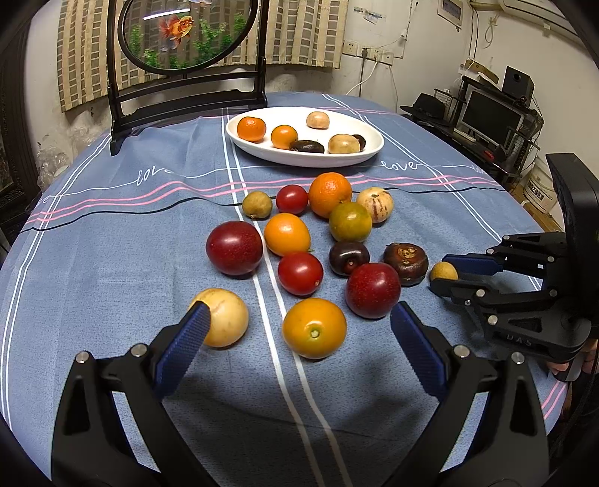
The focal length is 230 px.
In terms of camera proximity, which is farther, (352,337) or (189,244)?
(189,244)

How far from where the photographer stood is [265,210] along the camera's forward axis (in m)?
0.215

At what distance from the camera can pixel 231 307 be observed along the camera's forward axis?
4.79 inches

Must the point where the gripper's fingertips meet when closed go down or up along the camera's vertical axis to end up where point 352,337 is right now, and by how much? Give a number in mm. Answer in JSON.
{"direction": "down", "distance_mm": 33}

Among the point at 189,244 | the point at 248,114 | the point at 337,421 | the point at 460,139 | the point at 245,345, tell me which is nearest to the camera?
the point at 337,421

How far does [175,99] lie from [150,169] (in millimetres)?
260

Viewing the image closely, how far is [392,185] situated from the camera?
11.36 inches

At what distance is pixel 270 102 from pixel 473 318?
61.6 centimetres

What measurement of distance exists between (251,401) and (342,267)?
0.114 meters

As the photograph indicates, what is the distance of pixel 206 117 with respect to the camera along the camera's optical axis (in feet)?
1.448

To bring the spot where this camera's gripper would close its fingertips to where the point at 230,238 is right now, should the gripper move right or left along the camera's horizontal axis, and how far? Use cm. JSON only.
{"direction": "left", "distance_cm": 4.8}

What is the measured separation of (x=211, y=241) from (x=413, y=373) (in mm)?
169

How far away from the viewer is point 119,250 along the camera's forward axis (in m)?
0.166

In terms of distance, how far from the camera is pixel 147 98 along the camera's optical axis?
793 millimetres

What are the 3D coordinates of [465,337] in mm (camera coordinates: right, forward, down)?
(136, 138, 82)

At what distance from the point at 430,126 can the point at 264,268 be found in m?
1.351

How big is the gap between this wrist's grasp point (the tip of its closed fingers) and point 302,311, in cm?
1.3

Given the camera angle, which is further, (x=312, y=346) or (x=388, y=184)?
(x=388, y=184)

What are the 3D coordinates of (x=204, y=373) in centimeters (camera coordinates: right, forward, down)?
(-5.7, 11.3, 8.2)

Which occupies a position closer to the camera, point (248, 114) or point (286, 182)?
point (286, 182)

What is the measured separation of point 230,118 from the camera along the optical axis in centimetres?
45.4

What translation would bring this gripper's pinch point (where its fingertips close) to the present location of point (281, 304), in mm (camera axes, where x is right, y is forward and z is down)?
(-13, 26, 12)

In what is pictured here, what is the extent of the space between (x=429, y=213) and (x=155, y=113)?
0.555 m

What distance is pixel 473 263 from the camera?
0.521 feet

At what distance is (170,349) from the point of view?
69 mm

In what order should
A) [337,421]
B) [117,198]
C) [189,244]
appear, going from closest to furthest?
[337,421], [189,244], [117,198]

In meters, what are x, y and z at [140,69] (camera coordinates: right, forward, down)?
(-0.683, 0.604, -0.719)
